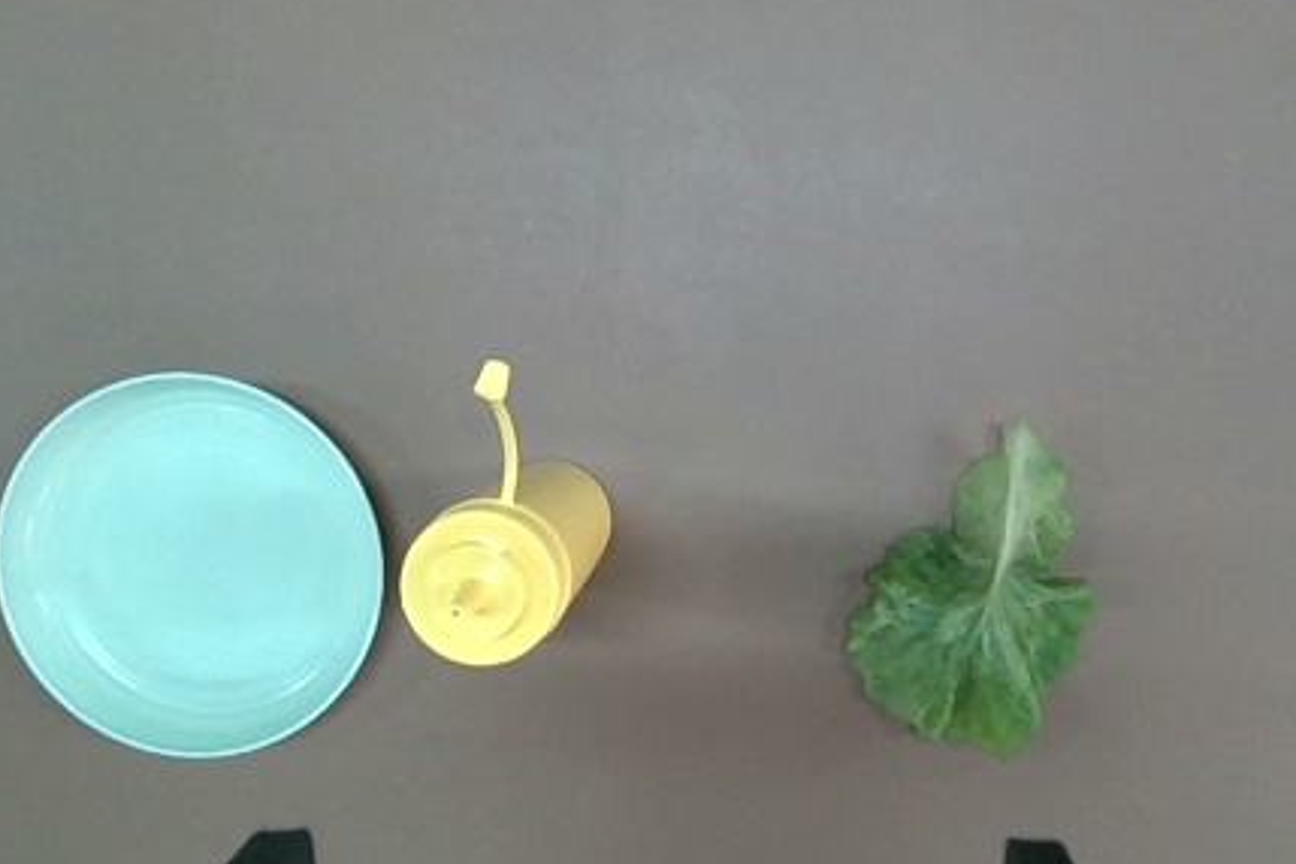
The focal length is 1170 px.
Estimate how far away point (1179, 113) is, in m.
0.589
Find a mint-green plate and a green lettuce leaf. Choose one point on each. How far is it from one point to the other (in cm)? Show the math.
Mint-green plate: at (185, 530), depth ≈ 60.3 cm
Green lettuce leaf: at (971, 620), depth ≈ 59.6 cm
Offset across the image ≈ 40.7 cm
Depth offset = 60.3 - 59.6 = 0.7 cm
Total distance = √(offset across the image² + depth offset²) = √(40.7² + 0.7²) = 40.7 cm
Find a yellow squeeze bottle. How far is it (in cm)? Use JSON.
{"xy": [487, 581], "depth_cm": 43.8}
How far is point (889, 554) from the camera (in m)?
0.610
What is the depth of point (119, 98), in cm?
59.1
